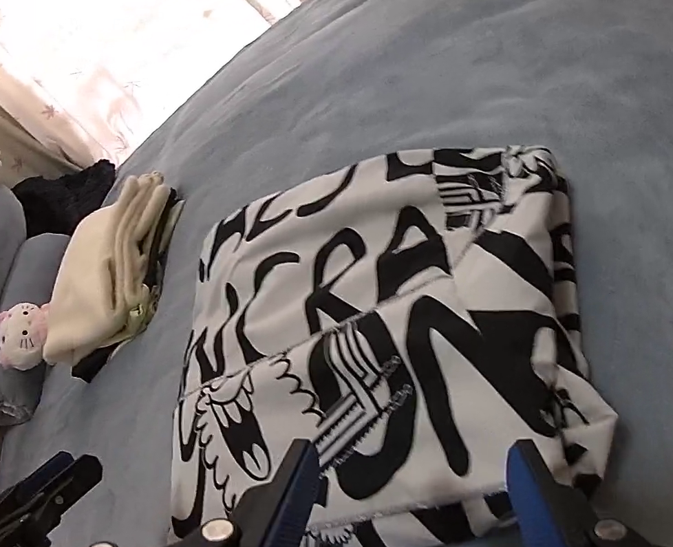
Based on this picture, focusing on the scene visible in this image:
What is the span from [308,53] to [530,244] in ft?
2.262

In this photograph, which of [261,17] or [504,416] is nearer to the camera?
[504,416]

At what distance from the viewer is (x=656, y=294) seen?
0.179m

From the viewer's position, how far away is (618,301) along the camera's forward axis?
0.191 metres

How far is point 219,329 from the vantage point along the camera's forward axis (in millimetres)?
321

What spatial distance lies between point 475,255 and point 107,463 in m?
0.510

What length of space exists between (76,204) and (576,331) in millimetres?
1534

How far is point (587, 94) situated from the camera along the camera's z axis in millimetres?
286

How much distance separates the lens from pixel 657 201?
20.4cm

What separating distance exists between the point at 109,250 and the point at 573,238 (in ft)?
2.034

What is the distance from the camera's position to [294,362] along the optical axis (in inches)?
9.45

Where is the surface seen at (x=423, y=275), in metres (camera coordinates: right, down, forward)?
(0.047, 0.001, 0.227)

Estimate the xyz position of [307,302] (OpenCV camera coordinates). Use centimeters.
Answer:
(-1.9, 1.8, 26.9)

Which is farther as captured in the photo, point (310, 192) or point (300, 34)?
point (300, 34)

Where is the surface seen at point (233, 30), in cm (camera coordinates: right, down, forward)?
(-36.2, -79.1, 118.5)

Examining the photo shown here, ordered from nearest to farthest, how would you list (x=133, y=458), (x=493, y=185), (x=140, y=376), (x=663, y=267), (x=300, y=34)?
(x=663, y=267) < (x=493, y=185) < (x=133, y=458) < (x=140, y=376) < (x=300, y=34)

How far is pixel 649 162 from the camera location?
8.66 inches

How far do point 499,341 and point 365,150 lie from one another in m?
0.300

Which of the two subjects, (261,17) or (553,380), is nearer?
(553,380)

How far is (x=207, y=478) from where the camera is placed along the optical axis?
245mm

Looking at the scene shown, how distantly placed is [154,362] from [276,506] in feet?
1.518

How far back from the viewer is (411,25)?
1.802 feet

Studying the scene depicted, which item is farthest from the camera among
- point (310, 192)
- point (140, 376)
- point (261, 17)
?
point (261, 17)
